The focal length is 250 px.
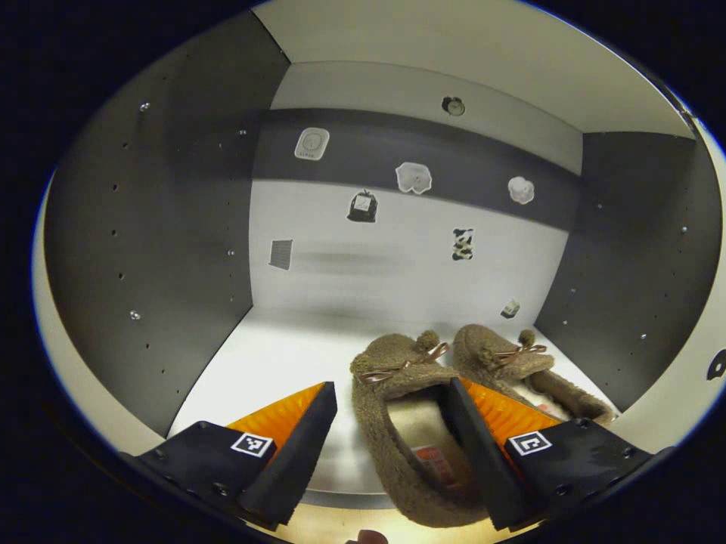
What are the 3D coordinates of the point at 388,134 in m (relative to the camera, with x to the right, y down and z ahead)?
(0.025, -0.185, 0.243)

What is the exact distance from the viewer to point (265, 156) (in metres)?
0.249

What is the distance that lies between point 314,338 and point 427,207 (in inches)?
9.00

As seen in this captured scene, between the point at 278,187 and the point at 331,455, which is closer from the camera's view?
the point at 331,455

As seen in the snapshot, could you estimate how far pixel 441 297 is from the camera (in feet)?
1.076

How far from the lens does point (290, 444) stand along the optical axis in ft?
0.235

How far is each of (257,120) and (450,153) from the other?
0.239m

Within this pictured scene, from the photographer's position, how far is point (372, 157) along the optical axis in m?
0.255

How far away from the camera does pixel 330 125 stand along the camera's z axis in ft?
0.780

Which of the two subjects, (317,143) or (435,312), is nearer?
(317,143)

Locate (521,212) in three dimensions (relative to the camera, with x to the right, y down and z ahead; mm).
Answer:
(218, -97, 276)

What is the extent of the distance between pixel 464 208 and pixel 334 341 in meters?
0.249

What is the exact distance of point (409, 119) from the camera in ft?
0.768

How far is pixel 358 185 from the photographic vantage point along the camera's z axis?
10.57 inches

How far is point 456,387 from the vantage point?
12.7 cm

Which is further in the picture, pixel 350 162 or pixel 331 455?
pixel 350 162

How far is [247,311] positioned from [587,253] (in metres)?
0.516

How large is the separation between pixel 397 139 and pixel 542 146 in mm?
220

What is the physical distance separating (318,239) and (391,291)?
0.124 meters

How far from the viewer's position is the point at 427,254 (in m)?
0.302

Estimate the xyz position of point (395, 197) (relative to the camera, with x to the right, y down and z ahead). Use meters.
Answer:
(0.037, -0.101, 0.274)
